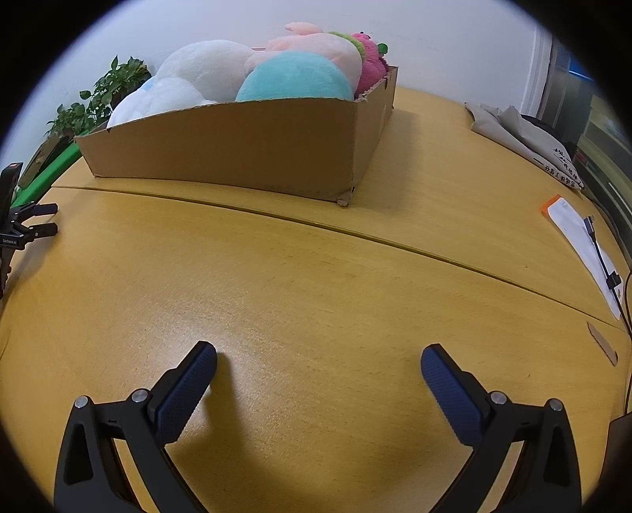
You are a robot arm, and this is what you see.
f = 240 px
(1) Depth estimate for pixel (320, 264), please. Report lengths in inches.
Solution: 6 in
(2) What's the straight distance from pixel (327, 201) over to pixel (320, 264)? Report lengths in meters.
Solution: 0.06 m
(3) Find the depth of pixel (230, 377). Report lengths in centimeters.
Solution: 11 cm
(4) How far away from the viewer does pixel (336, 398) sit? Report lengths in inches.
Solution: 4 in
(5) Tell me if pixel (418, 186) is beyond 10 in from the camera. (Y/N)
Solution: N
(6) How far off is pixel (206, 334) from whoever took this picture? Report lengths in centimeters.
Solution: 12 cm
